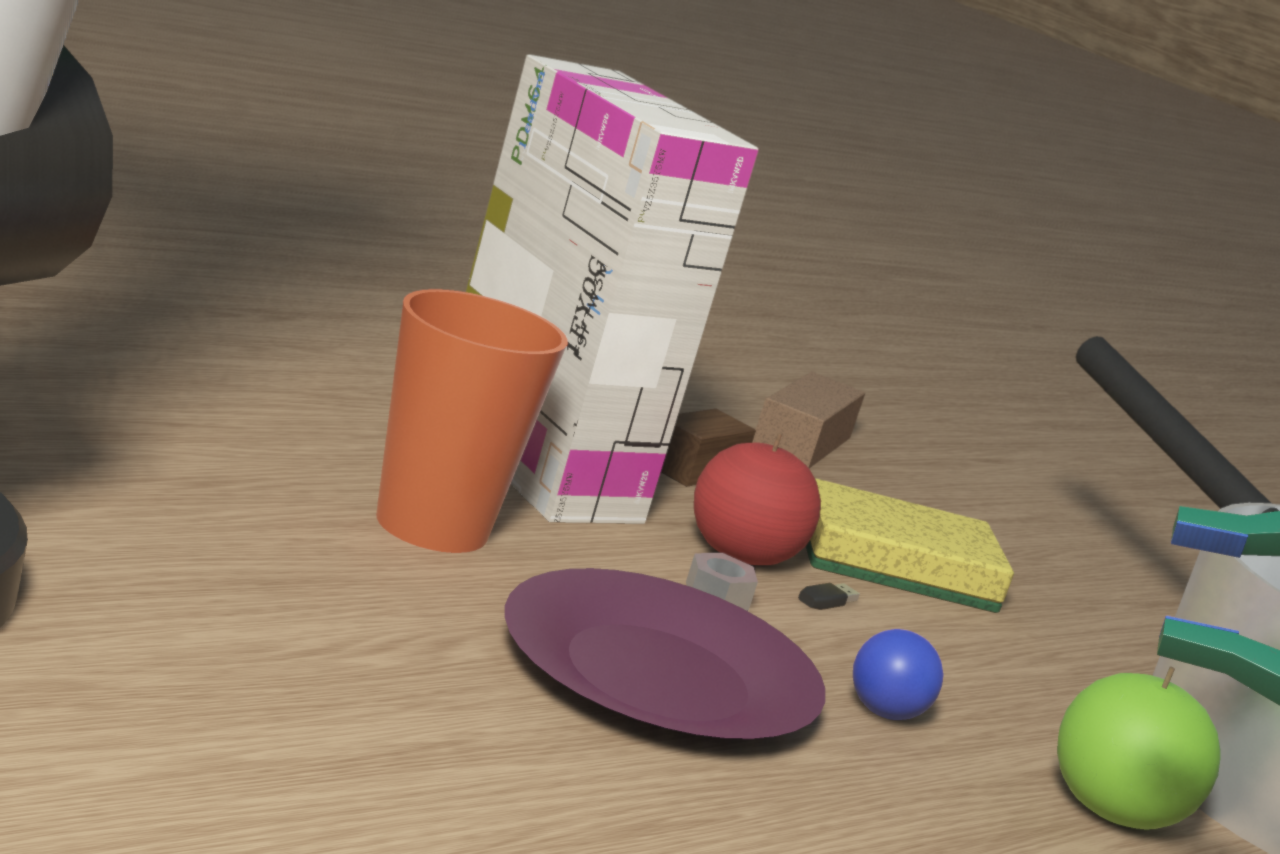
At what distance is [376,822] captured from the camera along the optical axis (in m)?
0.686

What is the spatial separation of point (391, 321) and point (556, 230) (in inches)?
10.65

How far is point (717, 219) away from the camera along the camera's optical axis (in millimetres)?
965

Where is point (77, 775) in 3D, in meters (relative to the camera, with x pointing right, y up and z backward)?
(-0.200, -0.124, -0.661)

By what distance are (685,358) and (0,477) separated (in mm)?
352

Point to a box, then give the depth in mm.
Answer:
(810, 417), 1182 mm

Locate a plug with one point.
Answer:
[827,595]

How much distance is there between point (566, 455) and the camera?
3.222 ft

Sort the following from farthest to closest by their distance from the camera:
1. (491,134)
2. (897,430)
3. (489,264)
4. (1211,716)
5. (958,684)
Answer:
(491,134)
(897,430)
(489,264)
(958,684)
(1211,716)

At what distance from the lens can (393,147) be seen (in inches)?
67.66

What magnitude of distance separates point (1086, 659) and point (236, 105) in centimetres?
100.7

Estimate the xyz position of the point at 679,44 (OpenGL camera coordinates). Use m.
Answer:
(0.063, 0.606, -2.946)

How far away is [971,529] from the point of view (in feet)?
3.571

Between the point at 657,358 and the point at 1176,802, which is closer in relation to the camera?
the point at 1176,802

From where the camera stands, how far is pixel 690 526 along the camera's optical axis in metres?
1.046

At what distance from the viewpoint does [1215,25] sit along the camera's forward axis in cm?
491.2

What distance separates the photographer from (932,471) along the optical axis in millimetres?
1262

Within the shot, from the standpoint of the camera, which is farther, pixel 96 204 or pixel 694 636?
pixel 694 636

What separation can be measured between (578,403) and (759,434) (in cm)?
24.9
